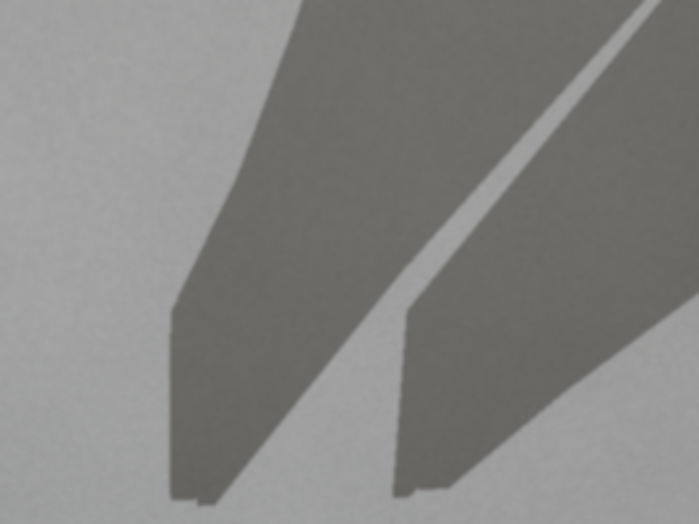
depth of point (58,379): 88 mm
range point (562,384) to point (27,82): 52 mm
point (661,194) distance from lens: 91 mm
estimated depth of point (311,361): 91 mm
